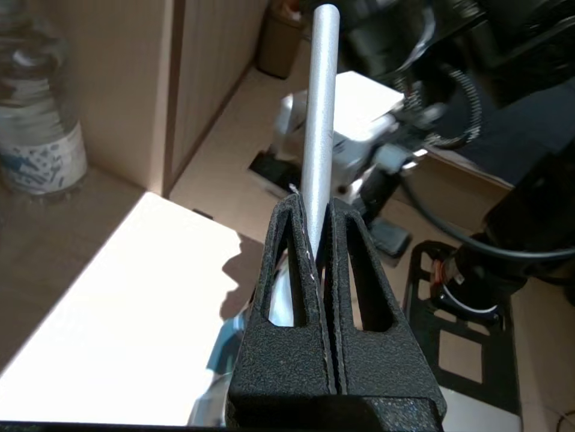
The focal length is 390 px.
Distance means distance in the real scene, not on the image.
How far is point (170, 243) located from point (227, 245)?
0.178 feet

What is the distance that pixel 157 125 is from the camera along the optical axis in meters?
0.326

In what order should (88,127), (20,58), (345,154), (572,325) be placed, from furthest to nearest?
(572,325)
(88,127)
(20,58)
(345,154)

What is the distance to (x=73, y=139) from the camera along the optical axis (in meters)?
0.319

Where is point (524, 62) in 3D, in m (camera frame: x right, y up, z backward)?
(0.130, 0.084, -0.217)

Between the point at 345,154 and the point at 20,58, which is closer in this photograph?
the point at 345,154

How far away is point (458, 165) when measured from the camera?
1288 mm

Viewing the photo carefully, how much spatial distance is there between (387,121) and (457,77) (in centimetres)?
9.6

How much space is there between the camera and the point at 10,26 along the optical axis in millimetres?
244

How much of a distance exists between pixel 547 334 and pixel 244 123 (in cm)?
135.2

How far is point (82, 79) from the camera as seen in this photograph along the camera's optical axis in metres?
0.313

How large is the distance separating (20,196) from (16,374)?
0.505 ft

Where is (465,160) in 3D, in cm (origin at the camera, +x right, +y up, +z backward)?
(57.9, 18.1, -128.6)

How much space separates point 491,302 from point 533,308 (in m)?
1.102

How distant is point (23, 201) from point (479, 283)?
1.633 ft

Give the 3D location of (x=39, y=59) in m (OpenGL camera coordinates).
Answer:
(-0.165, 0.104, -0.256)

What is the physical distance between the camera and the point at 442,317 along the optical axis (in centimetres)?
51.8

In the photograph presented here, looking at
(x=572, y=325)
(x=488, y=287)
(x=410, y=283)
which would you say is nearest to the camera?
(x=488, y=287)

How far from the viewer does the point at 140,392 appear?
28.6 cm

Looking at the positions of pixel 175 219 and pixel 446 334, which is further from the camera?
pixel 446 334

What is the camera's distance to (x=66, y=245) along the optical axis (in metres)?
0.334

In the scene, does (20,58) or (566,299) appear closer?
(20,58)

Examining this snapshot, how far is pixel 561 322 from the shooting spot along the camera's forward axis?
1.388m
